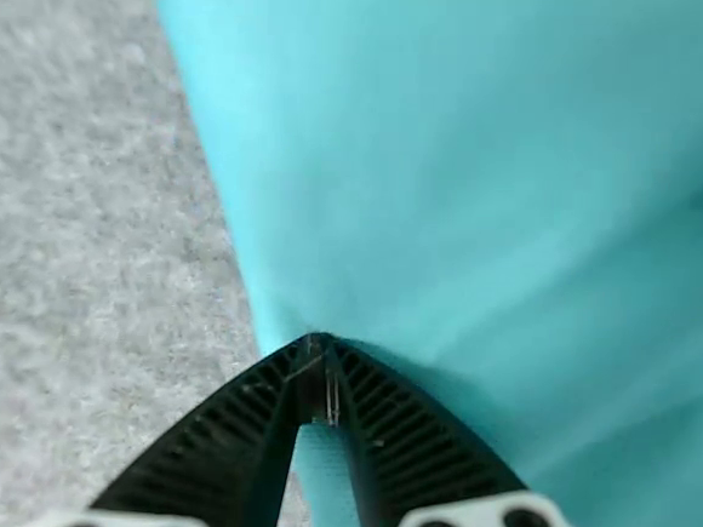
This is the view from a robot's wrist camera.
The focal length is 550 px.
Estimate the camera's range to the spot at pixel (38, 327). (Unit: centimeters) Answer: 15.0 cm
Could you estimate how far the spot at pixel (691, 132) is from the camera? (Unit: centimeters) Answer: 11.5 cm
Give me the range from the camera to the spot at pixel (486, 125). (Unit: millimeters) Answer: 120 mm
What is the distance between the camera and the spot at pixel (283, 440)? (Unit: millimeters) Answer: 106 mm
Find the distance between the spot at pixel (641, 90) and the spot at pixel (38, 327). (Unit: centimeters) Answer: 15.8 cm
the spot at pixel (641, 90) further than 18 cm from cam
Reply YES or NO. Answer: NO
